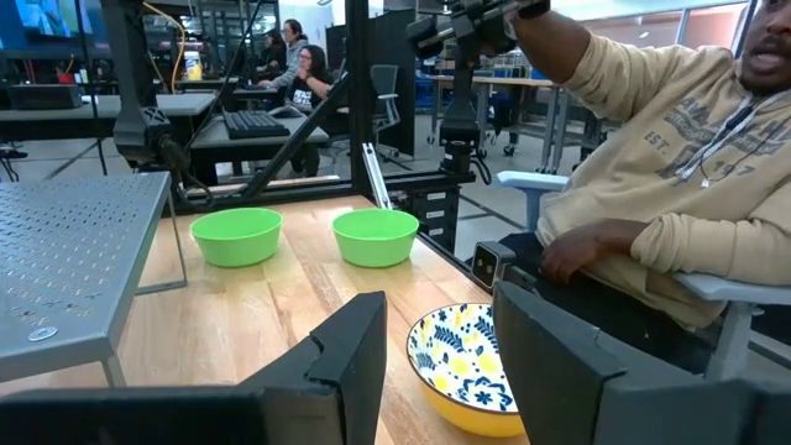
Operator: Seen from my wrist camera, is the floral bowl seen at x=464, y=364 above or below my line, and how far, in cm? No need to be exact. Say it as you would aloud.
Robot: Seventeen centimetres down.
Operator: Which way is the floral bowl seen at x=464, y=364 from the gripper, left or right?
Robot: Right.
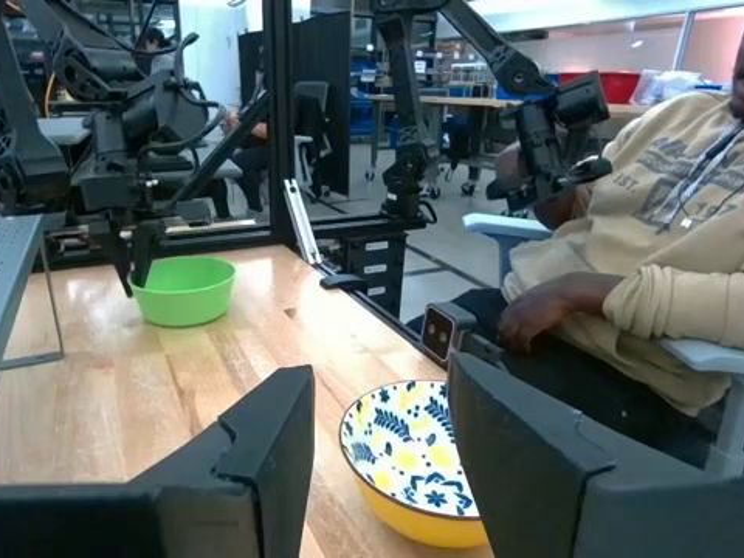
Operator: Seen from my wrist camera, is the floral bowl seen at x=411, y=459 above or below my line, and how far, in cm? No need to be exact. Say it as you would aloud.
Robot: Seventeen centimetres down.
Operator: Which way is the floral bowl seen at x=411, y=459 from the gripper, left or right?
Robot: Right.
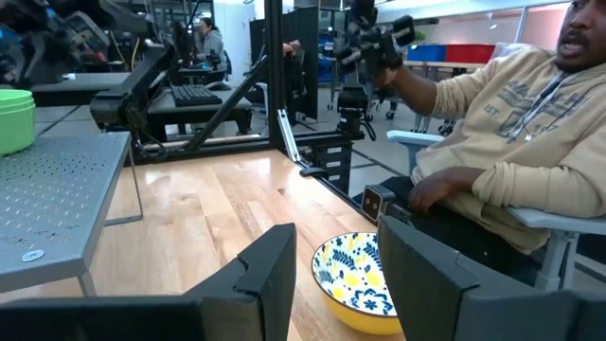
Operator: Seen from my wrist camera, is the floral bowl seen at x=355, y=278 above or below my line, and how far, in cm? No need to be exact. Say it as you would aloud.
Robot: Seventeen centimetres down.
Operator: Which way is the floral bowl seen at x=355, y=278 from the gripper, left or right?
Robot: Right.
